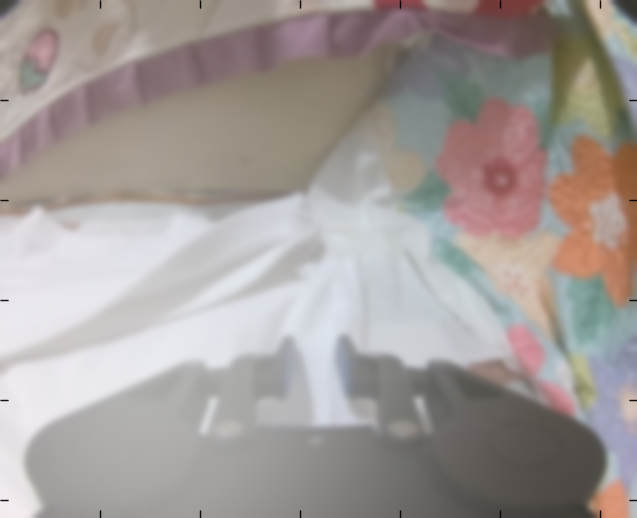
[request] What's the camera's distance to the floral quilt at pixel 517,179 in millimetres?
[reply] Its depth is about 264 mm.
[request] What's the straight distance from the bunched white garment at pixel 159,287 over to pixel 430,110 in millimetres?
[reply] My estimate is 273 mm.
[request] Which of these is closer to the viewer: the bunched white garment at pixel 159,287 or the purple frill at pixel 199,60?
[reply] The bunched white garment is closer.
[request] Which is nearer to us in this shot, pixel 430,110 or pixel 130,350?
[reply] Pixel 130,350 is closest.
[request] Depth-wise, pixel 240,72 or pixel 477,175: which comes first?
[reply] Pixel 240,72 is nearer the lens.
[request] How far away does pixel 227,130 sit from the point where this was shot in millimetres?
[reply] Pixel 227,130 sits about 268 mm away.
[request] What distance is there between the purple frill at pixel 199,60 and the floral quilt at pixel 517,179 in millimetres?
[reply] About 344 mm, straight-line.
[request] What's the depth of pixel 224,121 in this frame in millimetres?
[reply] It's about 260 mm away.
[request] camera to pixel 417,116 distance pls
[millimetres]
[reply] Approximately 244 mm.
